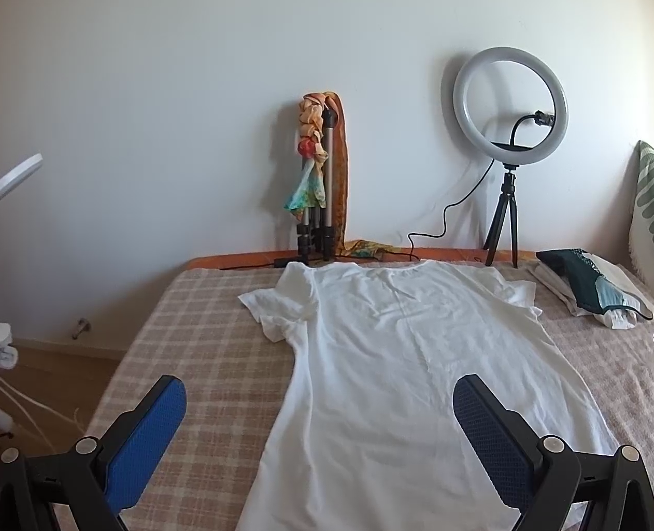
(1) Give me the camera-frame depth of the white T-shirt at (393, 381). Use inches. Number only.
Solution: 12.6
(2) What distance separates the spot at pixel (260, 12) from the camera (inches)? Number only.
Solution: 16.8
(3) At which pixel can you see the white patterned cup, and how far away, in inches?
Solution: not in the image
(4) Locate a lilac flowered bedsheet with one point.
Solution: not visible
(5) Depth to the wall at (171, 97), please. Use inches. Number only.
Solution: 18.9
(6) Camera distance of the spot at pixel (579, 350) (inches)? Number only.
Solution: 13.5
